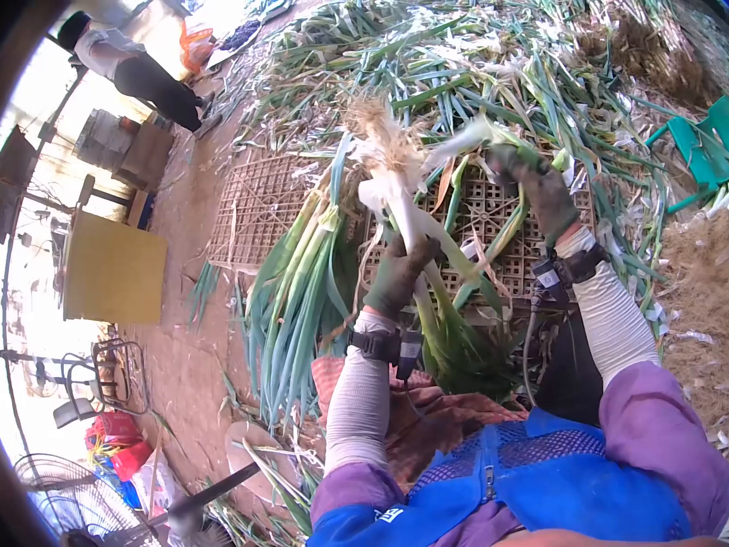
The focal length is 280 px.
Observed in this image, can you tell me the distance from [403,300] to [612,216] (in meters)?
0.79

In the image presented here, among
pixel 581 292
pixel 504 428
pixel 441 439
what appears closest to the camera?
pixel 581 292

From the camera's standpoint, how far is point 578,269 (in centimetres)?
27.0

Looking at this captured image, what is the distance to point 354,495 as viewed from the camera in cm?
21.2

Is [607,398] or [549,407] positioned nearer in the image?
[607,398]

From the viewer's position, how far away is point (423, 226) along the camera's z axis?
1.303ft

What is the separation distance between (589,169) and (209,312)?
168.1 cm

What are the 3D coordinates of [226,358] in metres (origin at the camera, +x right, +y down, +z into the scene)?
(-0.647, 0.382, 1.146)

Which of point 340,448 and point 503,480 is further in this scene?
point 340,448

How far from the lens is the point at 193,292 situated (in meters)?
1.26

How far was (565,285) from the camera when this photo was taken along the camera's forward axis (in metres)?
0.31

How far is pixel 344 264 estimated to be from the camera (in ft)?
2.49

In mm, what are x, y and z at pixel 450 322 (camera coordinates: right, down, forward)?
(160, 92, 505)

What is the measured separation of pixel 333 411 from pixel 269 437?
0.84 m

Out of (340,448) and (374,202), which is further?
(374,202)

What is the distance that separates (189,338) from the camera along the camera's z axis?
1.25m

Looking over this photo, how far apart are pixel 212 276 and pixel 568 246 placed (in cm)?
135.9

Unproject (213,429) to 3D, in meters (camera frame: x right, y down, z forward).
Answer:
(-0.811, 0.786, 1.132)

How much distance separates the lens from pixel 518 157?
0.28 metres

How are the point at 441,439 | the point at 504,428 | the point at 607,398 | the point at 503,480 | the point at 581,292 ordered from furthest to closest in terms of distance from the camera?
the point at 441,439 > the point at 504,428 > the point at 581,292 > the point at 607,398 > the point at 503,480

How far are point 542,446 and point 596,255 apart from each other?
237 mm

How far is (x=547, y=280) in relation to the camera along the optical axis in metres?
0.32

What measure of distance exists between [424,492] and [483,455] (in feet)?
0.25
